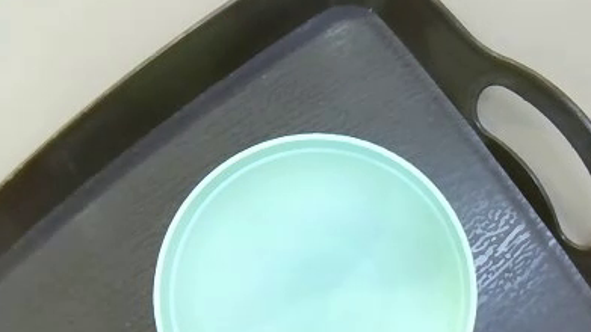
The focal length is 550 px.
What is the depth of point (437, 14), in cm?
23.0
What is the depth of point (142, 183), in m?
0.254
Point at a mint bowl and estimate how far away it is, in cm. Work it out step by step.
Location: (315, 293)
Endpoints: (154, 295), (476, 295)
Span in the image = 476 - 154 = 322 px
Real span ≈ 11.3 cm
Depth = focal length × real span / span in the image = 550 × 11.3 / 322 = 19.3 cm
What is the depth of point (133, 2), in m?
0.271
